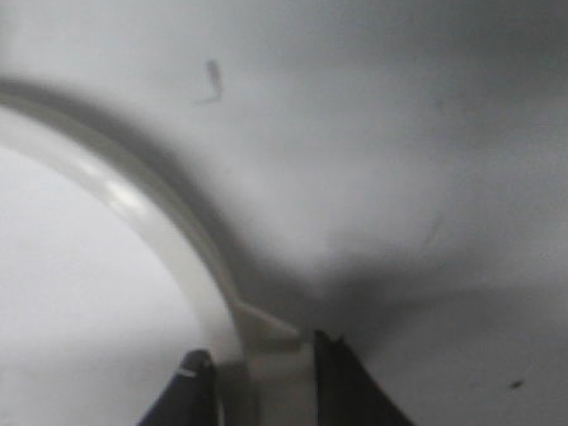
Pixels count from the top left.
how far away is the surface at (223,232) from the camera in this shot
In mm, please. 129 mm
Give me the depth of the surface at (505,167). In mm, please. 126 mm
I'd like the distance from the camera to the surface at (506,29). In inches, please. 4.8 in
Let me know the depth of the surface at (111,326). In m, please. 0.135 m
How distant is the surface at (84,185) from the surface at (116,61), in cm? 3.0 cm
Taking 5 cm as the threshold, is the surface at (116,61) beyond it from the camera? yes
